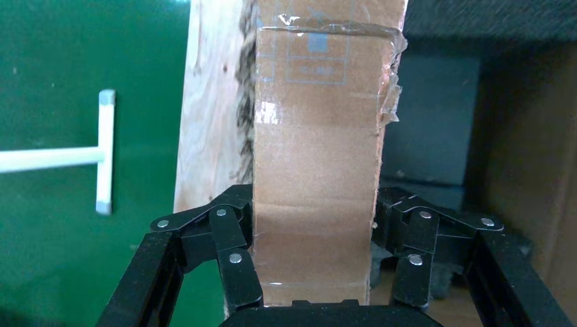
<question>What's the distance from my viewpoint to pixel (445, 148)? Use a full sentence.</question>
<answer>Pixel (445, 148) is at a depth of 44.1 cm.</answer>
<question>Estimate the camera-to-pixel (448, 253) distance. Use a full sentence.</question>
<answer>The camera is separated from pixel (448, 253) by 11.3 cm.</answer>
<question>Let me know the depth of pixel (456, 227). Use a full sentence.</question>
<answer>The z-distance from the camera to pixel (456, 227) is 11.3 cm.</answer>
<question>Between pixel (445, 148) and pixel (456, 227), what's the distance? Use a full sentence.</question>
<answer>The distance from pixel (445, 148) to pixel (456, 227) is 37.2 cm.</answer>
